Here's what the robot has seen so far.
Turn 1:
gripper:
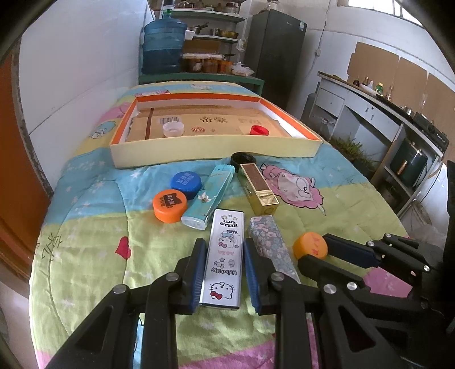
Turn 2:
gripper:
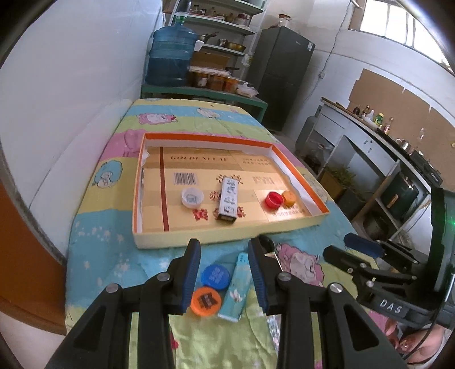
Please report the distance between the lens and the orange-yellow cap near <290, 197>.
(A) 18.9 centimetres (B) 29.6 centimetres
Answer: B
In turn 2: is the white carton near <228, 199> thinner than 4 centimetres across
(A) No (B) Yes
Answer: B
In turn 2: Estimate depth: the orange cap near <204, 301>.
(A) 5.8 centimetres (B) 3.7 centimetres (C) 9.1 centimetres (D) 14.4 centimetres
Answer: D
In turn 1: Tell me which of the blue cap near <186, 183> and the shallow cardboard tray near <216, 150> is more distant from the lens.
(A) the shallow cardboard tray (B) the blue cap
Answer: A
